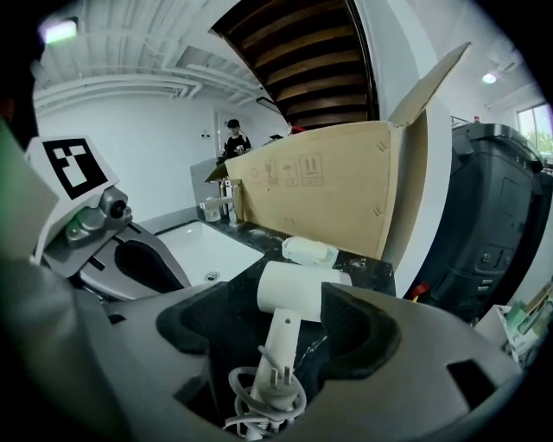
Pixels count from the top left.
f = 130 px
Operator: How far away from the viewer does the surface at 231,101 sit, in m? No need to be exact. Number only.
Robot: 2.31
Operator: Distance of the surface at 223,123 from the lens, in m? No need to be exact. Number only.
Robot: 2.40
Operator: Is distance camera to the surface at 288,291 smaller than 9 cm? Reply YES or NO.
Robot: NO.
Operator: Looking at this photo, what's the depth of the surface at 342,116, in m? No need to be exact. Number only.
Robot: 1.51
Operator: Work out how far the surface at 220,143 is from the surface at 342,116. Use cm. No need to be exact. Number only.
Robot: 239
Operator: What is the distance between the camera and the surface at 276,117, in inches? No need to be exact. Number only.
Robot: 133
